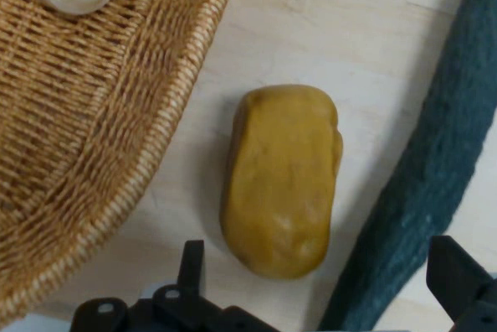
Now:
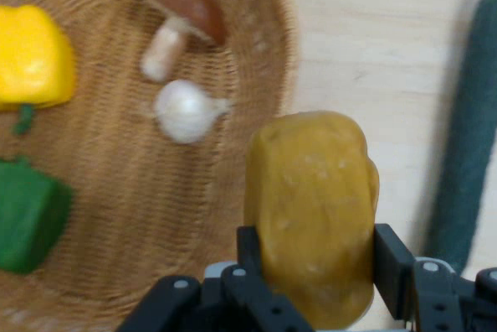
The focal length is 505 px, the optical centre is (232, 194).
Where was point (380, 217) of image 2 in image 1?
[356, 181]
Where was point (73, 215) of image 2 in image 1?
out of view
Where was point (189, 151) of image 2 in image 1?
[77, 32]
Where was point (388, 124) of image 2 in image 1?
[387, 48]
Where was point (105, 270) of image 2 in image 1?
out of view
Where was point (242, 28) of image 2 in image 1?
out of view
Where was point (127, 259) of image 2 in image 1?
out of view
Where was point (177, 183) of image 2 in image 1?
[50, 78]
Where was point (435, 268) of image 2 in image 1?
moved
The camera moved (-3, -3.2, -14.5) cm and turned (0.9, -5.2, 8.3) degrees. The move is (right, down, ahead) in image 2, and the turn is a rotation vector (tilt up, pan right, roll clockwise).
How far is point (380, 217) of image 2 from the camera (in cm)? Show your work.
Same point in image 1: (356, 181)
Lens distortion: small
Corrected for the turn = (356, 181) rotated by (-0.9, 5.2, -8.3) degrees = (403, 167)
Disparity in y = 167 - 217 = -50 px
Pixels from centre = 167 - 194 = -27 px
Depth = (focal length × move down - pixels from centre × move ahead) / disparity = (505 × (-3.2) - (-27) × (-14.5)) / (-50) = (-1616 - 391.5) / (-50) = -2007.5 / (-50) = 40.1 cm
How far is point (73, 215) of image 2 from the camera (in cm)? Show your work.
Same point in image 1: out of view, so can't triangulate
Depth by eye ≈ 40.5 cm
